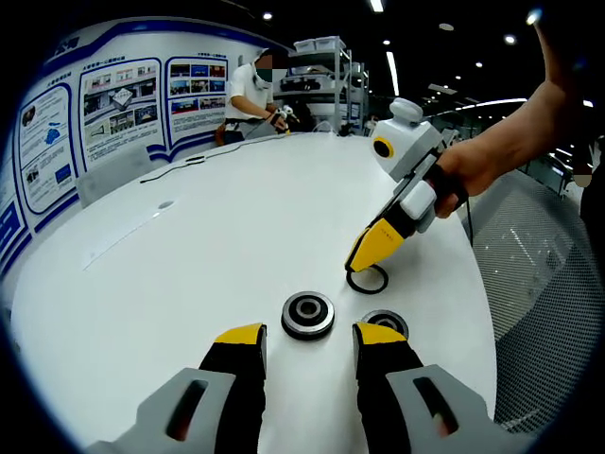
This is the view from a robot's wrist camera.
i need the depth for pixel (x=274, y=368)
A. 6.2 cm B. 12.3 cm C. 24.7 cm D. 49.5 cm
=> B. 12.3 cm
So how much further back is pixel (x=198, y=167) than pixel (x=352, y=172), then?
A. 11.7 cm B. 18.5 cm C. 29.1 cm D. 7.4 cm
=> A. 11.7 cm
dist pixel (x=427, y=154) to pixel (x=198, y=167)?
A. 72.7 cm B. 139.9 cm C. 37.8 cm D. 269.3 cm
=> A. 72.7 cm
